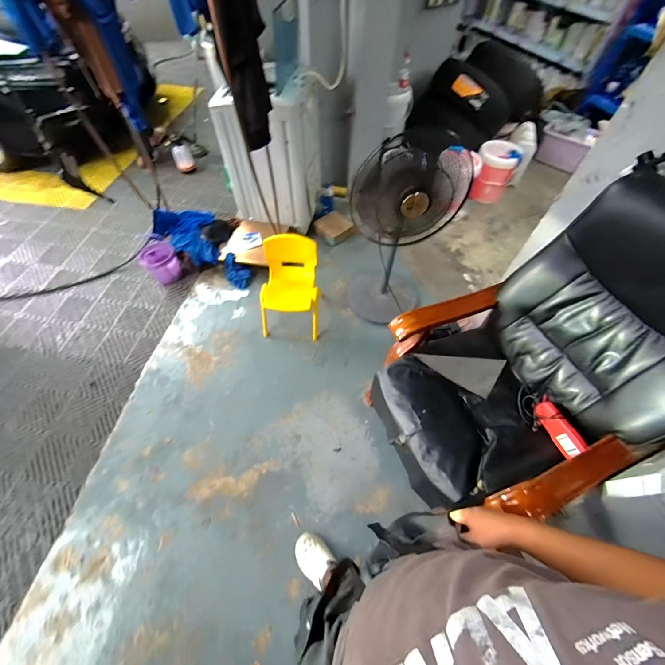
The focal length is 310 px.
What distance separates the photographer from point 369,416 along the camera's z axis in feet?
5.135

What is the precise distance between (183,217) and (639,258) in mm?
2092

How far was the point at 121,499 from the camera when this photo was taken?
4.097 ft

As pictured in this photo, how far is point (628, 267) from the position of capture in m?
0.822

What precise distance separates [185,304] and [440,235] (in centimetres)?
203.2

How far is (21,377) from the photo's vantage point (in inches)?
56.29

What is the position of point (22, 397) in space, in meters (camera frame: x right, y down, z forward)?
(-1.399, 0.293, 1.384)

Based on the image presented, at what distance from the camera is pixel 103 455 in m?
1.333

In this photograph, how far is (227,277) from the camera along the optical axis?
1.918 meters

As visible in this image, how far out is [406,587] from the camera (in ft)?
1.103

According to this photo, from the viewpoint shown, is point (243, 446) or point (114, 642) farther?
point (243, 446)

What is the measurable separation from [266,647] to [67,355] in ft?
5.063

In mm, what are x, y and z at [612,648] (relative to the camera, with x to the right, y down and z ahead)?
(168, 190, 184)

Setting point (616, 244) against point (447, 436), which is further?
point (447, 436)

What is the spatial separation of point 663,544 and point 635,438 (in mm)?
267

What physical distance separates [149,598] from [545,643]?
139.0 centimetres

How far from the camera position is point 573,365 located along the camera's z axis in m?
0.982

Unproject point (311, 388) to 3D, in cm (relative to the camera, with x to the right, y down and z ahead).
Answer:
(-11.3, 29.8, 163.9)

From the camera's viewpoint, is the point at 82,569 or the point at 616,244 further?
the point at 82,569

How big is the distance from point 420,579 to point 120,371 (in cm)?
170.1

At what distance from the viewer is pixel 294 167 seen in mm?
1794

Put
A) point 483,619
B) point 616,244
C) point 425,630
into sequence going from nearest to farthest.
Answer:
point 483,619 → point 425,630 → point 616,244

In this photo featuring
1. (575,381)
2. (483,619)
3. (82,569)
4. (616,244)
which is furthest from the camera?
(82,569)
